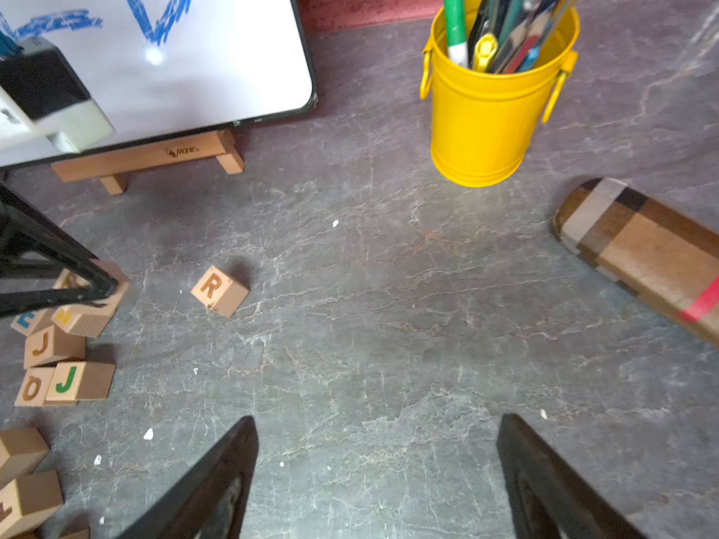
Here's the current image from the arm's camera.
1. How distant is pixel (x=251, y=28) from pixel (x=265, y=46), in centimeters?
approx 1.5cm
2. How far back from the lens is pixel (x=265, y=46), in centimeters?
Pixel (x=265, y=46) sits about 26.8cm away.
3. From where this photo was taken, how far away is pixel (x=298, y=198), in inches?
About 13.0in.
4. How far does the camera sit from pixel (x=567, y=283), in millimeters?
Pixel (x=567, y=283) sits about 245mm away.
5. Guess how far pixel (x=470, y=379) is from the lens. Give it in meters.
Depth: 0.237m.
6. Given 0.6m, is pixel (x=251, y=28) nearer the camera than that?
Yes
